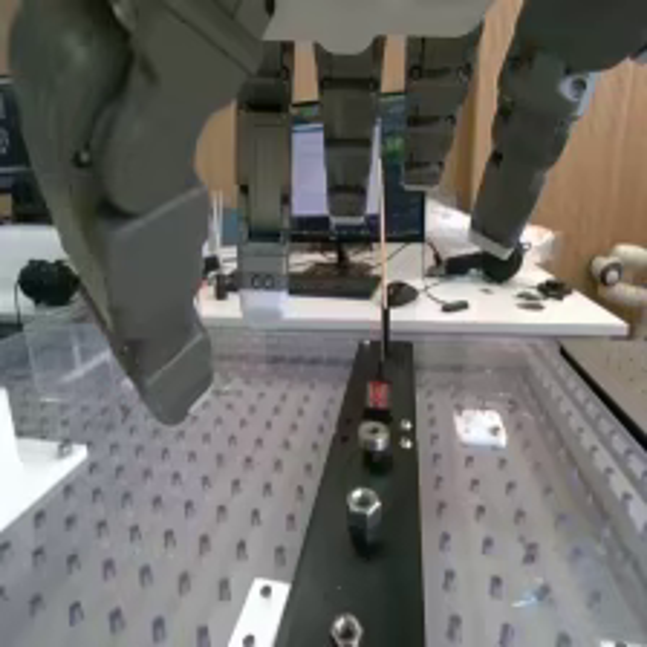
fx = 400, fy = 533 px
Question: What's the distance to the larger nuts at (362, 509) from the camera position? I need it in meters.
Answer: 0.227 meters

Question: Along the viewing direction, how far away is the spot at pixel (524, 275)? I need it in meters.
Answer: 1.127 meters

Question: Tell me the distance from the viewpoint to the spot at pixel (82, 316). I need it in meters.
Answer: 0.483 meters

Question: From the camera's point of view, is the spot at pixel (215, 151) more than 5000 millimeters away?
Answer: no

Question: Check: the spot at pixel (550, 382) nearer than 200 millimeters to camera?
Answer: no

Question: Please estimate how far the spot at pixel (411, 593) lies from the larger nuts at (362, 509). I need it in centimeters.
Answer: 4.1 centimeters

